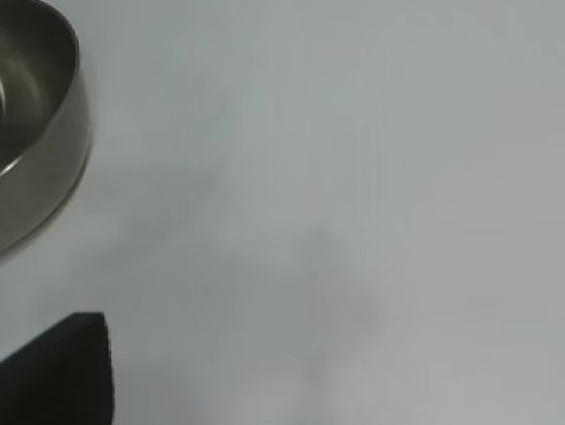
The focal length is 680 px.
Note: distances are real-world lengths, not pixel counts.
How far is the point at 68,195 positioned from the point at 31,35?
0.116 m

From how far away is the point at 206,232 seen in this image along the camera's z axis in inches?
17.08

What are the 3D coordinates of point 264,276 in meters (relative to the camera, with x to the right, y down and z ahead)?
(-0.010, 0.038, 0.406)

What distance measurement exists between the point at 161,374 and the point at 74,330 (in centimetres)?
27.6

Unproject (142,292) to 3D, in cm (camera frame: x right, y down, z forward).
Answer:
(-8.1, 4.7, 41.2)

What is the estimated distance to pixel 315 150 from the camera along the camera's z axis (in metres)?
0.463

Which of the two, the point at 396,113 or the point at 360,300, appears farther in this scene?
the point at 396,113

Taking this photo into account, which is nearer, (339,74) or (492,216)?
(492,216)

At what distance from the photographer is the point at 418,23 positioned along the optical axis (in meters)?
0.530

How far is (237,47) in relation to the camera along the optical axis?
54.4cm

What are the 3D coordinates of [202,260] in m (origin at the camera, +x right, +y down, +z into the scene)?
(-0.048, 0.029, 0.420)

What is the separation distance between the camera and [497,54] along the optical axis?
1.626 ft

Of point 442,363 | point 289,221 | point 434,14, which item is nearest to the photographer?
point 442,363

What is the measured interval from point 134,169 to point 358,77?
173mm

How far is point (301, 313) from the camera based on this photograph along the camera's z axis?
0.388m

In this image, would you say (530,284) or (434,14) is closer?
(530,284)

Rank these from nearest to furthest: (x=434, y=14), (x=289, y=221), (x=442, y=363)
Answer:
(x=442, y=363) < (x=289, y=221) < (x=434, y=14)

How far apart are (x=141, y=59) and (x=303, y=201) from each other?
0.665ft

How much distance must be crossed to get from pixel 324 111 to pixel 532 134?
143 millimetres

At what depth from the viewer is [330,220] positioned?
425mm

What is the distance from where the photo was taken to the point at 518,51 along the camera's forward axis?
0.494 metres

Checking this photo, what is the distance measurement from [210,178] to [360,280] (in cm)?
13.0

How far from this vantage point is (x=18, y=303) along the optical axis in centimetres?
42.1
